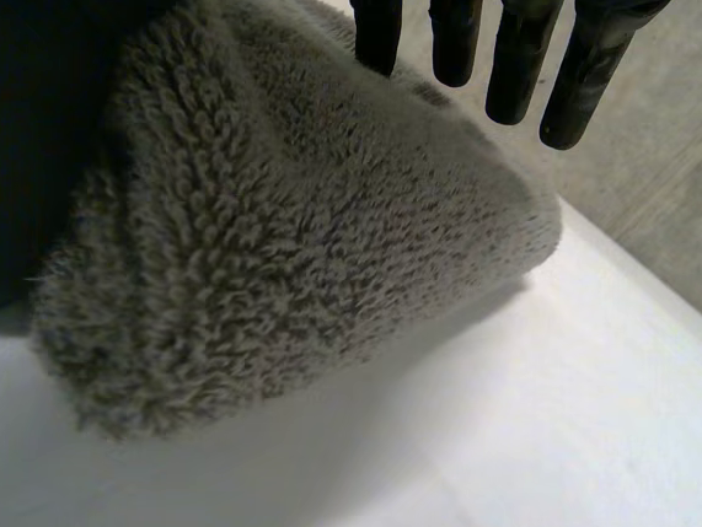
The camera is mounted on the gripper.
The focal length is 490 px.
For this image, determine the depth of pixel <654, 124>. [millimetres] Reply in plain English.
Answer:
Seen from the camera, pixel <654, 124> lies at a depth of 554 millimetres.
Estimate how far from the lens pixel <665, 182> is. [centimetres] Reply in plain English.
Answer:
From where the picture was taken, pixel <665, 182> is about 54.7 centimetres away.
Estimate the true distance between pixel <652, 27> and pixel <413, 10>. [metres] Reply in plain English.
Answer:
Straight-line distance, pixel <652, 27> to pixel <413, 10>: 0.371 metres.
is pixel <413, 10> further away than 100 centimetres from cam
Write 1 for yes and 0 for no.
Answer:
0
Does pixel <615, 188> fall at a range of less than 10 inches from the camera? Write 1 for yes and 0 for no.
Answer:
0
